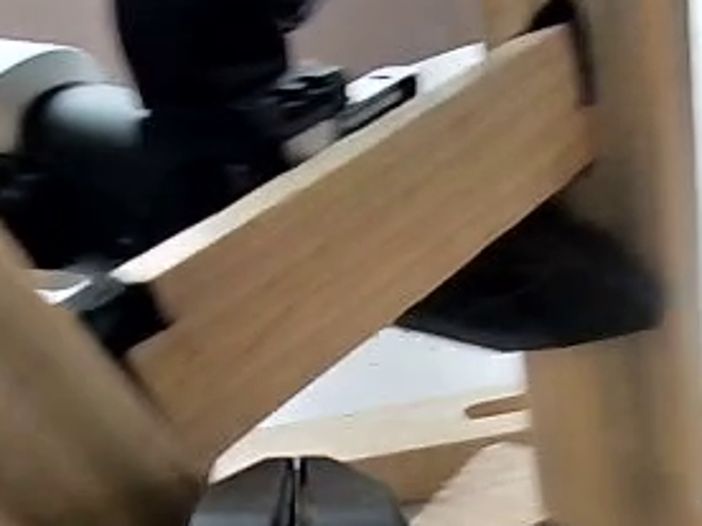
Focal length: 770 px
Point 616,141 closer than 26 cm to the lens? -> yes
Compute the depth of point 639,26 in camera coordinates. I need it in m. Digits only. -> 0.144
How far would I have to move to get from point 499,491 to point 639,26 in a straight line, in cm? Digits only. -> 12.2
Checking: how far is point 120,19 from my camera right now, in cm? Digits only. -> 17.9
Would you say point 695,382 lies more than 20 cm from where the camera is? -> no
